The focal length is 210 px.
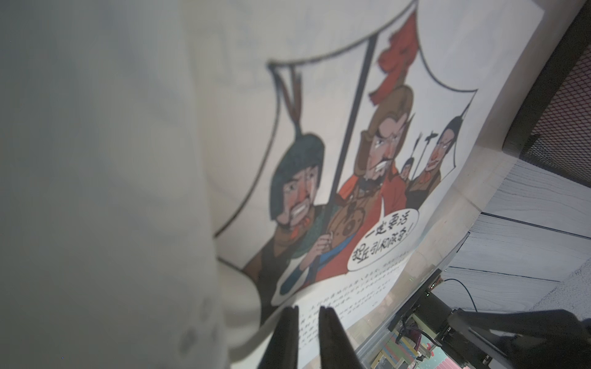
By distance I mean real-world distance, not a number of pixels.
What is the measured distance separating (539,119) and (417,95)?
0.24m

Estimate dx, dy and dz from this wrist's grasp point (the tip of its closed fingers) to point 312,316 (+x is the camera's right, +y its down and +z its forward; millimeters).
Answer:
(7, 19, 28)

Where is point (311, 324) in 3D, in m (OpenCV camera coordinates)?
(0.007, 0.077, 0.127)

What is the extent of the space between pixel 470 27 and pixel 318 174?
6.9 centimetres

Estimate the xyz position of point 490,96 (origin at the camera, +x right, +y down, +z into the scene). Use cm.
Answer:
(9.9, -4.7, 10.7)

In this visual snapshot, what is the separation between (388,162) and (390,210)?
0.04 m

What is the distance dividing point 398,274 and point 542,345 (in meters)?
0.10

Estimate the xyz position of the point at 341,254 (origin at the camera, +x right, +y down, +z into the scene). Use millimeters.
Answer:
(22, 31, 107)

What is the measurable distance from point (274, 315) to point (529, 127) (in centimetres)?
29.5

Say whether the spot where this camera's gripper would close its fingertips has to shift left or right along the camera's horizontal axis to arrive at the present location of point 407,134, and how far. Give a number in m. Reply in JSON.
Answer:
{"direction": "right", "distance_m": 0.041}

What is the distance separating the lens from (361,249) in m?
0.12

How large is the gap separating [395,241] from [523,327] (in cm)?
10.7

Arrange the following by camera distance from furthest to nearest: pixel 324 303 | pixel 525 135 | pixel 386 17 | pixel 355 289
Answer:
pixel 525 135
pixel 355 289
pixel 324 303
pixel 386 17

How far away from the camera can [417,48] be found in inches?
2.42

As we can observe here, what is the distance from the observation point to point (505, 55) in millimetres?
94

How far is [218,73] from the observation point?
0.141 feet

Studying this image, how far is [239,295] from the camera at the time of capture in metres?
0.08

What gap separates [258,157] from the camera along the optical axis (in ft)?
0.18

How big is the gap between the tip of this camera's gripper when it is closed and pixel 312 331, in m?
0.05

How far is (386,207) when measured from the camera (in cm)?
10.7

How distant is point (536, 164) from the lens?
237mm

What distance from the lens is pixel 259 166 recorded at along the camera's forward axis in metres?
0.06

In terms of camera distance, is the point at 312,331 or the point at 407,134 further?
the point at 312,331

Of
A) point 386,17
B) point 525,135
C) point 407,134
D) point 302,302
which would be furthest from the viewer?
point 525,135

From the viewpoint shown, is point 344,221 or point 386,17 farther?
point 344,221

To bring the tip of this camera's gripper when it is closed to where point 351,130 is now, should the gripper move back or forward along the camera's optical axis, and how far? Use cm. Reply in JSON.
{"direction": "back", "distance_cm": 3.1}

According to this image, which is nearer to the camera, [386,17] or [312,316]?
[386,17]
